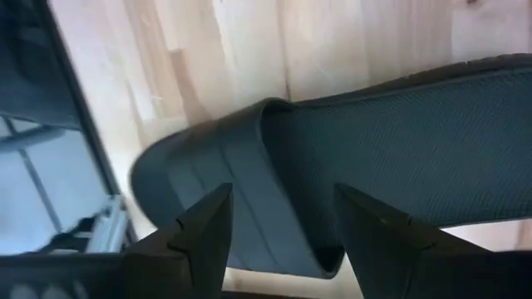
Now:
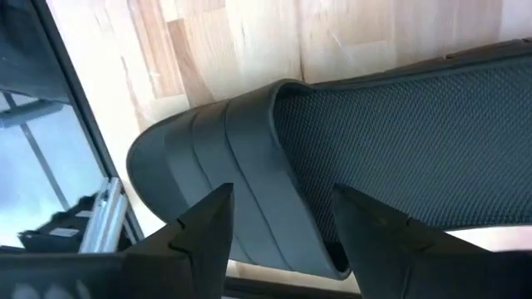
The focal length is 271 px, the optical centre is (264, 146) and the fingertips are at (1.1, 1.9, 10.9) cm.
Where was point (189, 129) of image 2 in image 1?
[188, 144]
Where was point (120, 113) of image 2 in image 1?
[124, 133]
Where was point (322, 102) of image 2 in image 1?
[303, 117]
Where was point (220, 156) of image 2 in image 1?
[215, 165]
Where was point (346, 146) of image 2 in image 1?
[328, 156]
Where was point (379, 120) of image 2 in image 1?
[355, 131]
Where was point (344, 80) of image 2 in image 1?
[323, 98]
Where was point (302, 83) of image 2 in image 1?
[286, 101]
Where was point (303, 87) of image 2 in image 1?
[286, 104]
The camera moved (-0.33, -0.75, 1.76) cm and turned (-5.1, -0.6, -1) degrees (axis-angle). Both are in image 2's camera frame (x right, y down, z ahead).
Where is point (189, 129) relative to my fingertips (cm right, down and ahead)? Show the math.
In image 1: (188, 144)
Lens distortion: small, but the shift is too small to rely on once the turn is undone
Estimated depth ≈ 13.9 cm
Right of the camera = (x - centre x) × depth / focal length = (189 - 264) × 13.9 / 271 = -3.8 cm
Down from the camera = (y - centre y) × depth / focal length = (129 - 146) × 13.9 / 271 = -0.9 cm
Offset = (right, down, depth) - fingertips = (-3.8, -0.9, 13.9) - (1.1, 1.9, 10.9) = (-4.9, -2.8, 3.0) cm
Between the fingers? no
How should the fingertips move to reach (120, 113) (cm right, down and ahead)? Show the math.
In image 1: (124, 133)
Lens distortion: small
With the camera's turn undone = (124, 133) rotated by (5.1, 0.6, 1) degrees = (127, 106)
Shift in x = 127 - 120 = 7 px, too small to triangulate
Estimated depth ≈ 21.5 cm
Right of the camera = (x - centre x) × depth / focal length = (120 - 264) × 21.5 / 271 = -11.4 cm
Down from the camera = (y - centre y) × depth / focal length = (113 - 146) × 21.5 / 271 = -2.6 cm
Offset = (right, down, depth) - fingertips = (-11.4, -2.6, 21.5) - (1.1, 1.9, 10.9) = (-12.5, -4.5, 10.6) cm
Between the fingers? no
